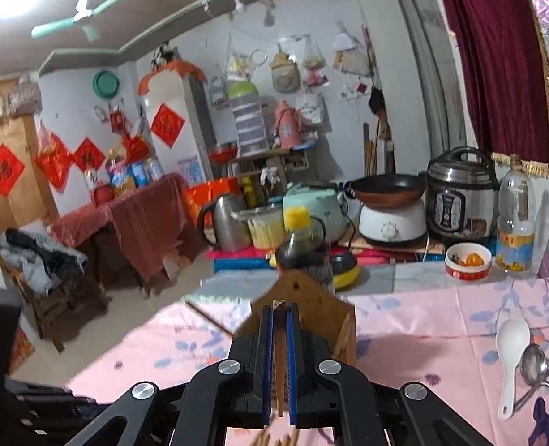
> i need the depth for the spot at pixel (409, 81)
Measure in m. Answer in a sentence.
The estimated depth of the spot at pixel (409, 81) from the camera is 1.725 meters.
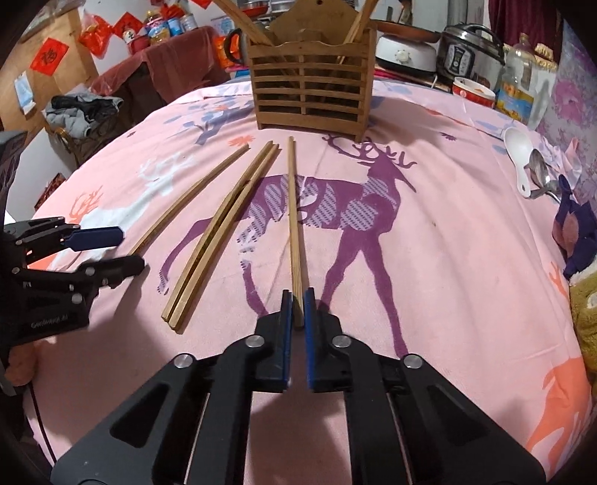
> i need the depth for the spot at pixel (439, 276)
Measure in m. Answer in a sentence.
The estimated depth of the spot at pixel (439, 276) from the camera is 0.125 meters.
